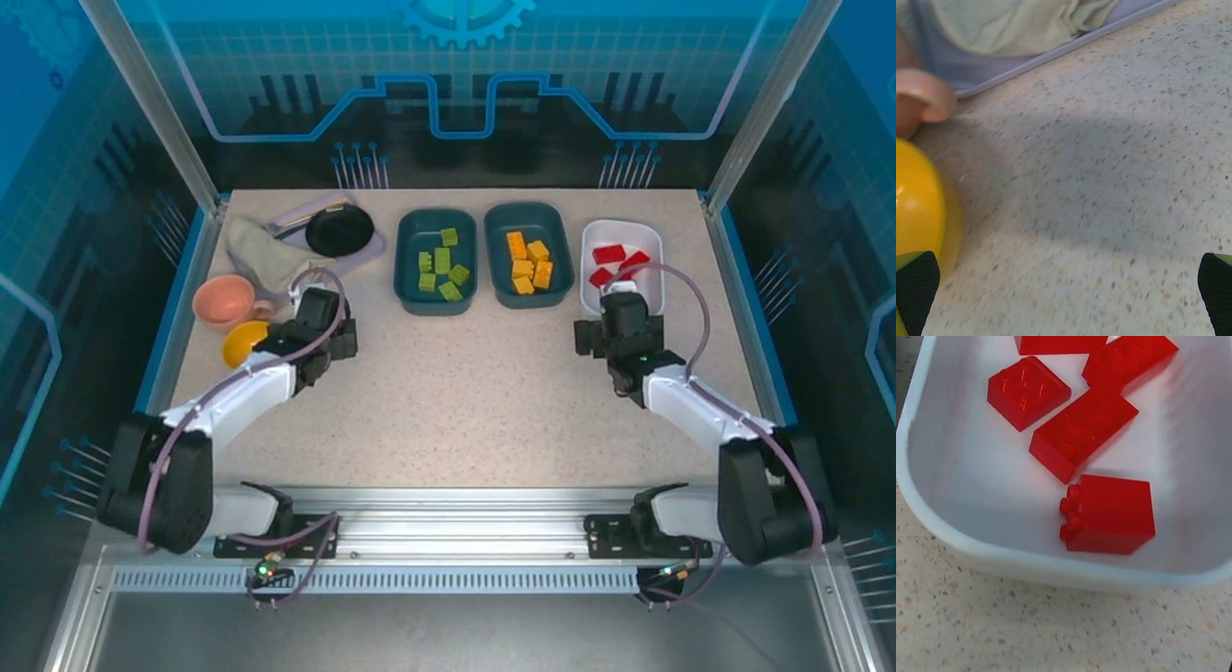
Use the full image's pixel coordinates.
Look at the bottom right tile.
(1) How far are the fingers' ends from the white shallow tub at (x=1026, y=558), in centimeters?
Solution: ~4.8 cm
